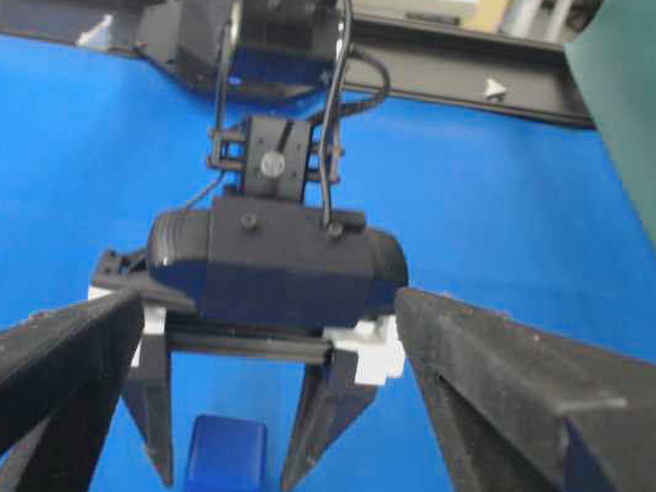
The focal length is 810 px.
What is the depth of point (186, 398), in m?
0.466
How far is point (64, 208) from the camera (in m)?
0.568
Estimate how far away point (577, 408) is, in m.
0.081
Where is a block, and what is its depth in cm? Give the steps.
Pixel: (223, 467)
Endpoints: (187, 466), (264, 477)
Size in pixels = √((264 - 187)² + (477 - 466)²) = 78 px
Physical size ≈ 3.8 cm
Distance = focal length × physical size / size in pixels = 810 × 3.8 / 78 = 39.5 cm
